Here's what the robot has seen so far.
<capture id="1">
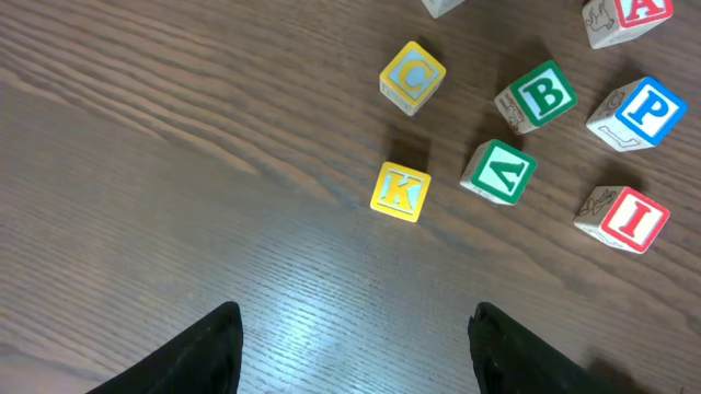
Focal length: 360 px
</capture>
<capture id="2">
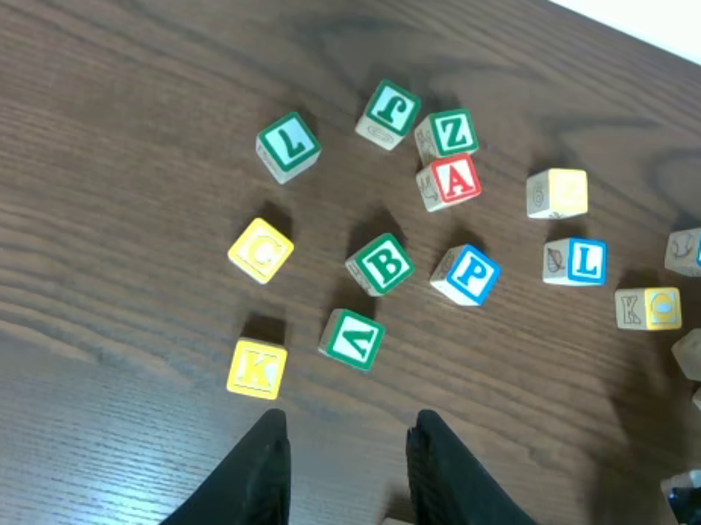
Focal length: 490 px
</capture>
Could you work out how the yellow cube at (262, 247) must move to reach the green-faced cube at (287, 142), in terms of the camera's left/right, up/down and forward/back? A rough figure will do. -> 1 cm to the right / 7 cm up / 1 cm forward
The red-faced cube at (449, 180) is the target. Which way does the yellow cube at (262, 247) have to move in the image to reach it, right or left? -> Right
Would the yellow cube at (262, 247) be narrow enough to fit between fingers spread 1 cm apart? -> No
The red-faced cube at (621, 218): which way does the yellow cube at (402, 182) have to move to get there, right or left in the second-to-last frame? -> Right
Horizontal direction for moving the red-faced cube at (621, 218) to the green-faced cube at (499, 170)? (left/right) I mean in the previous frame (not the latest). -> Left
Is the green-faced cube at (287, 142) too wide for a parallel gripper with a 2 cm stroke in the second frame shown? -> Yes
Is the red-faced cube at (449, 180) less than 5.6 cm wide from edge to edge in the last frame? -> Yes
